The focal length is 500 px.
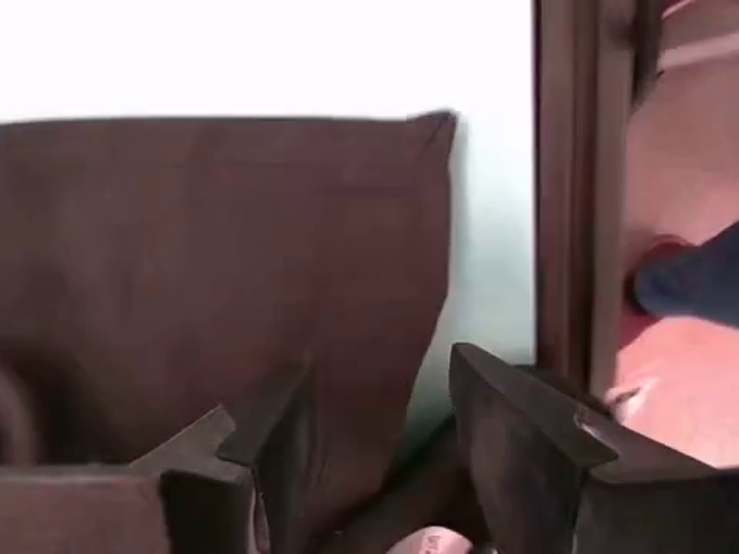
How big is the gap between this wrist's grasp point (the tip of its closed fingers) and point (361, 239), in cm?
3.3

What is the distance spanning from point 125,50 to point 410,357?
0.343 feet

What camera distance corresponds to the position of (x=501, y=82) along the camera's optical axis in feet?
0.405

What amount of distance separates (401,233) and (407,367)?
1.38 inches

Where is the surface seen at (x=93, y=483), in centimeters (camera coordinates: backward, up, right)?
(-3.4, -1.5, -2.0)

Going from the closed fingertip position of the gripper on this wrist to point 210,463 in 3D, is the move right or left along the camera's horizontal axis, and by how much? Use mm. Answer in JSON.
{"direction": "left", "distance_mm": 22}

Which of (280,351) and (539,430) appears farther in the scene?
(280,351)

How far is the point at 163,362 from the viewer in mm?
128

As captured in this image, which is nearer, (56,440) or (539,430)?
(539,430)

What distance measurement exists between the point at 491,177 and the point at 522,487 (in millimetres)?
77

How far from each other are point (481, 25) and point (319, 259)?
6.8 centimetres

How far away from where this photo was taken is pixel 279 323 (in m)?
0.127

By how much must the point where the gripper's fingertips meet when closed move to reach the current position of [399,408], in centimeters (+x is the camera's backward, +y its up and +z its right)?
(-2.3, -1.5, 0.5)

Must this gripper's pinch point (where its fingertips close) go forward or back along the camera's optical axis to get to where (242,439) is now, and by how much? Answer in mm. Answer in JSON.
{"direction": "back", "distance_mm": 46}

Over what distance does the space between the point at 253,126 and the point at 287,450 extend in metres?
0.081

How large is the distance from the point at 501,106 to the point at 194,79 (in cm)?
7.6

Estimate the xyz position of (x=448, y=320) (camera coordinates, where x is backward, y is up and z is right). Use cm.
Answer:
(-13.2, -1.1, 2.0)

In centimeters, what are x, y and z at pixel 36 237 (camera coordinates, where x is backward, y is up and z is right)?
(-12.2, 1.0, -8.6)

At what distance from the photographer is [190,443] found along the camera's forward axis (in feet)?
0.205

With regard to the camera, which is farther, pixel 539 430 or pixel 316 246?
pixel 316 246

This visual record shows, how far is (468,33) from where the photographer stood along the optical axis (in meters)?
0.121

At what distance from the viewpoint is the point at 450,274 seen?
0.423ft

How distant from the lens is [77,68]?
11.7 cm

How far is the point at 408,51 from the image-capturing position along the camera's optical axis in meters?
0.121

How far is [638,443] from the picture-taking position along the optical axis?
6.6cm
